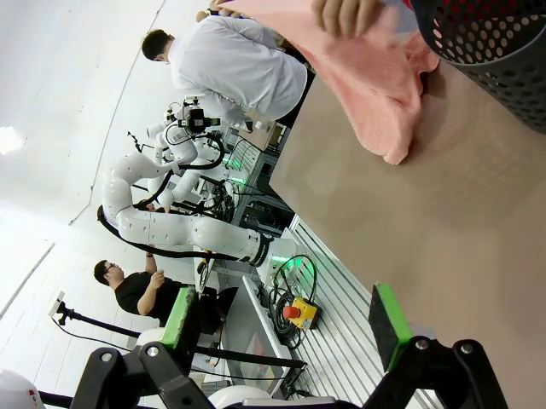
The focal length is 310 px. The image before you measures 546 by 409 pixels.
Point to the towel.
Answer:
(368, 76)

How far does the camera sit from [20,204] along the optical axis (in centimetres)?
323.2

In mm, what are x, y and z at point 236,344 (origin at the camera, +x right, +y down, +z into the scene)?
(-167, 596, 1276)

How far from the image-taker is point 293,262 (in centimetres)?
111.2

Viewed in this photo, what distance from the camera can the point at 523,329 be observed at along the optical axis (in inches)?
10.37

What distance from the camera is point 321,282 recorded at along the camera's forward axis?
952mm

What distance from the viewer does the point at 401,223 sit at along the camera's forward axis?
0.530 m

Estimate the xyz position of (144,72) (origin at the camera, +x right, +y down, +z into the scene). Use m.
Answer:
(-1.524, -1.622, 3.153)

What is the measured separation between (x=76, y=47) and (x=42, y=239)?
2349 mm

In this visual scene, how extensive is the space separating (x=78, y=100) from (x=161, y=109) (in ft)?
3.556

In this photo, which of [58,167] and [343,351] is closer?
[343,351]

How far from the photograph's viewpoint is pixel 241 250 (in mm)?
1100

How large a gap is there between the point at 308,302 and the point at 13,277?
293.7cm

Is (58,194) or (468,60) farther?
(58,194)

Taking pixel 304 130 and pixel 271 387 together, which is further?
pixel 304 130

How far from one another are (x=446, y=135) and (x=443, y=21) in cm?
23.4

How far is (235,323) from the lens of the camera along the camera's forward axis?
136.4 centimetres

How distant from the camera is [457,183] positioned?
17.10 inches

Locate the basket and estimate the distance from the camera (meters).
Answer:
(495,43), 0.312 meters
